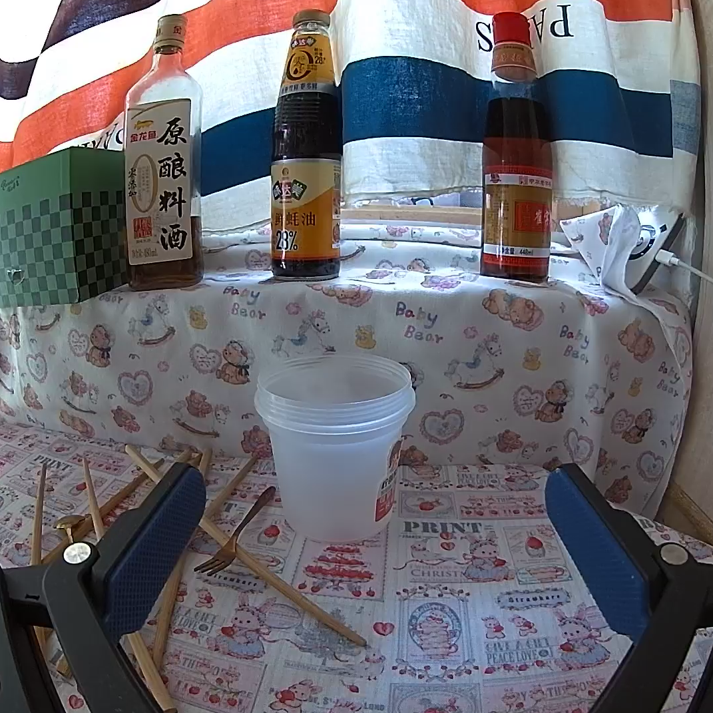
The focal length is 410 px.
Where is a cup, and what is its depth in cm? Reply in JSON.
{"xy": [333, 414], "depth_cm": 21.0}
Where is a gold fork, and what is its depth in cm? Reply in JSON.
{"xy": [226, 555], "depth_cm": 21.6}
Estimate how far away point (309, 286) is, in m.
0.298
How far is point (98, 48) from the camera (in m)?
0.273
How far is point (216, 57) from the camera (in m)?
0.290
